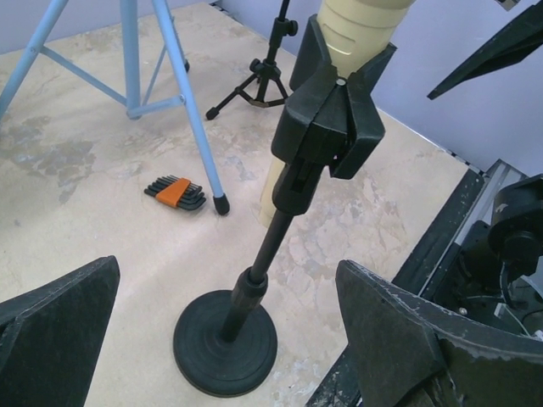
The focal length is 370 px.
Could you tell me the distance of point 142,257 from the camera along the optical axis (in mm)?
422

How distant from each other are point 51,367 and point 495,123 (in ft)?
2.569

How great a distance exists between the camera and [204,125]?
593 millimetres

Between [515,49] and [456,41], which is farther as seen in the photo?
[456,41]

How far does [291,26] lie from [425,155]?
33.7 cm

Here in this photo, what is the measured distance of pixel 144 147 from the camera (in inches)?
20.86

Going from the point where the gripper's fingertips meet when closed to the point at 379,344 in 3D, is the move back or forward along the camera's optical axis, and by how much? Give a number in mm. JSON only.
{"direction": "back", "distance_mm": 43}

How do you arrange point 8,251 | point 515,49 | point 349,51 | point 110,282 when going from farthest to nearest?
point 8,251 > point 515,49 > point 349,51 > point 110,282

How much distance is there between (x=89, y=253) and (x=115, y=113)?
25.5 cm

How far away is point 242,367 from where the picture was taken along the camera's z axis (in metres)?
0.362

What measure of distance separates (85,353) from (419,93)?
77.3 cm

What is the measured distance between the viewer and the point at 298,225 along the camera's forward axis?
0.511 metres

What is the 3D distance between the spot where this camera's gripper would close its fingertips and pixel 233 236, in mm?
327

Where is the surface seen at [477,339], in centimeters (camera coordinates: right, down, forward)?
(3.9, 2.6, 7.3)

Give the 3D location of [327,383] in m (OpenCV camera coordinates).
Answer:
(0.059, 0.191, 0.390)

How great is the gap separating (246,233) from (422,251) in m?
0.258

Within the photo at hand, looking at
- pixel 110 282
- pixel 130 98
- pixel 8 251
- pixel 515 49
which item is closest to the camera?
pixel 110 282

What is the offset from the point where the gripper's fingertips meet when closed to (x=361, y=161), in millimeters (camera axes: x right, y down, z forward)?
(54, -42, 3)

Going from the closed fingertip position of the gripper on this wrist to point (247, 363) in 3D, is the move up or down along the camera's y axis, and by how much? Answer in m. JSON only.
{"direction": "down", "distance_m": 0.136}

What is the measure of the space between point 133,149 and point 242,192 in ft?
0.565

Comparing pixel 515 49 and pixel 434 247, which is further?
pixel 434 247

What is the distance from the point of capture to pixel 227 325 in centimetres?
34.2

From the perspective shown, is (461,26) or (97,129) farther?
(461,26)

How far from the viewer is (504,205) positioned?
447mm

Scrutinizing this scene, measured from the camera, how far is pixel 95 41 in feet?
2.189

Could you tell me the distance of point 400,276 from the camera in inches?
19.74

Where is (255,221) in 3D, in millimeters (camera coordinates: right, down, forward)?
(-22, 25, 497)
